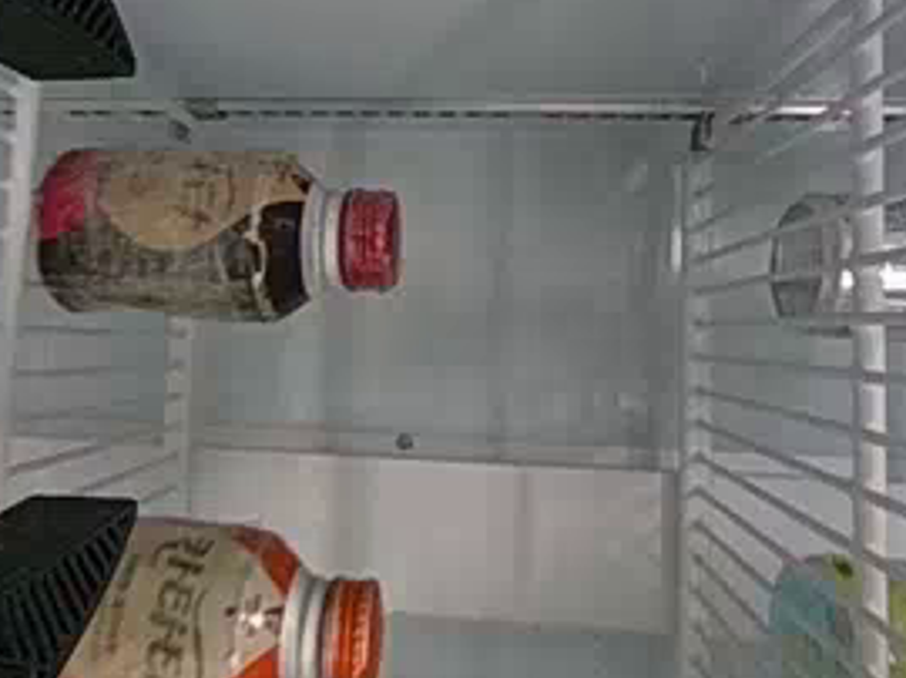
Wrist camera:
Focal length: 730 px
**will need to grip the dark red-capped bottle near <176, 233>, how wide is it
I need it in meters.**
Roughly 0.059 m.

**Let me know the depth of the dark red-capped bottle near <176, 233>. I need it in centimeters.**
Roughly 24.8 cm.

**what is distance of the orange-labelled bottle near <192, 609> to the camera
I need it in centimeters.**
24.1 cm from the camera.

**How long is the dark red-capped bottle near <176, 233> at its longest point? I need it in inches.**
5.1 in.

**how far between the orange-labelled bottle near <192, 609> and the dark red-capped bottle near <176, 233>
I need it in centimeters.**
They're about 12.6 cm apart.

